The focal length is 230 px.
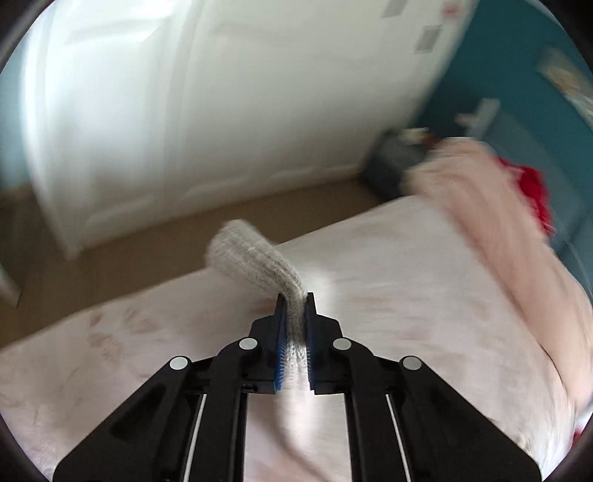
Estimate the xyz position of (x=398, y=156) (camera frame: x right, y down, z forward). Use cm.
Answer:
(58.4, -48.6, 114.5)

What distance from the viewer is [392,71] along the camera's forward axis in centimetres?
87.2

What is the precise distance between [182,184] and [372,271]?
0.774 m

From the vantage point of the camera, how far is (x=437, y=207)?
466 millimetres

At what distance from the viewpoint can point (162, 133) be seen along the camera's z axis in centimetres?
55.9

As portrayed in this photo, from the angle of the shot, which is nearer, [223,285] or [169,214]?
[223,285]

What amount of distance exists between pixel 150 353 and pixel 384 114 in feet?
4.730

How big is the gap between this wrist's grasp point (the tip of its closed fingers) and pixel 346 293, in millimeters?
81

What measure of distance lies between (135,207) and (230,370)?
0.862m

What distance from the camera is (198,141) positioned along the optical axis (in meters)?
0.668

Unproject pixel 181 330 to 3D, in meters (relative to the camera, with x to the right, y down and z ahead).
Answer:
(-0.079, 0.062, 0.137)

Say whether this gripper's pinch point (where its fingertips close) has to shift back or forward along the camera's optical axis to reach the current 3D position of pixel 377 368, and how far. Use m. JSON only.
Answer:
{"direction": "back", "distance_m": 0.070}

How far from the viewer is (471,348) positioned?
0.210 m

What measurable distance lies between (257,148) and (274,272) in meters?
0.840

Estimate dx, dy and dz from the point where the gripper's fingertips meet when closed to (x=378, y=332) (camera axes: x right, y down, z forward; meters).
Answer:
(0.073, 0.045, 0.052)

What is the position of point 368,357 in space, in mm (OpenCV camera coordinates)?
(24, 39, 67)

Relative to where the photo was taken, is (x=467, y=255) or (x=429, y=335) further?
(x=467, y=255)

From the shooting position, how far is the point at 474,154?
0.557m

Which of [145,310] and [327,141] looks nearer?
[145,310]

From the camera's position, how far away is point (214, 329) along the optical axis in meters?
0.145

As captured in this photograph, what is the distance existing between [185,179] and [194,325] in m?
0.757

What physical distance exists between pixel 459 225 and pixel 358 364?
0.565m

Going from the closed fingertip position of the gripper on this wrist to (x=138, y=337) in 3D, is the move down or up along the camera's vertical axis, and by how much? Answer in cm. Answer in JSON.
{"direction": "down", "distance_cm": 3.1}

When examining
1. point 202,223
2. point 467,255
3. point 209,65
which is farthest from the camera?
point 202,223

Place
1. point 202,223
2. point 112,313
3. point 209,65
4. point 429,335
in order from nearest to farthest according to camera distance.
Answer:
point 112,313, point 429,335, point 209,65, point 202,223

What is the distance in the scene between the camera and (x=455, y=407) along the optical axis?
4.0 cm

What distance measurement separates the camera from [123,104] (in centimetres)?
40.1
